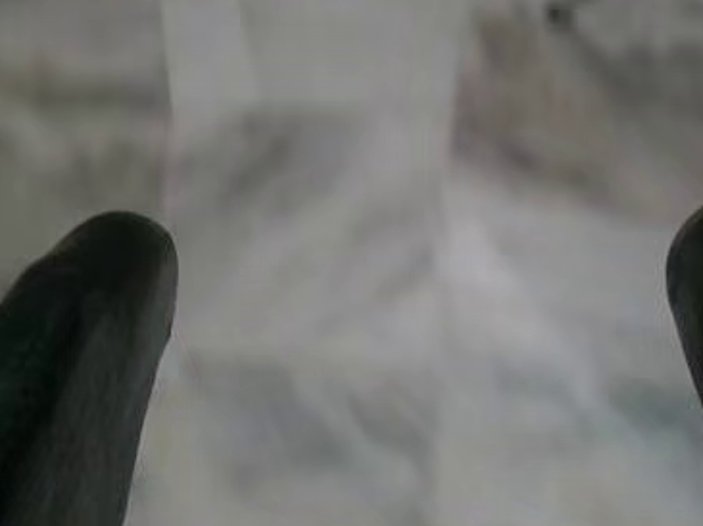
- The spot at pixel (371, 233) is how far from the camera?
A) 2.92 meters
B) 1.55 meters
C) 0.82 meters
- C
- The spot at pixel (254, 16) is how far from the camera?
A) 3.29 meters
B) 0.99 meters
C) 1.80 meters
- B
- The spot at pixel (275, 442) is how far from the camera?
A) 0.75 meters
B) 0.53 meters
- A
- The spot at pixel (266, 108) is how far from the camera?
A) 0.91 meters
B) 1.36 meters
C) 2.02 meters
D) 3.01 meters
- A
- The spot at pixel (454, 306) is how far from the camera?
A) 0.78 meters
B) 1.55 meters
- A
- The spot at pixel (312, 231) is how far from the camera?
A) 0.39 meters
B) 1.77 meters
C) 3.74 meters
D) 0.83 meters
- D
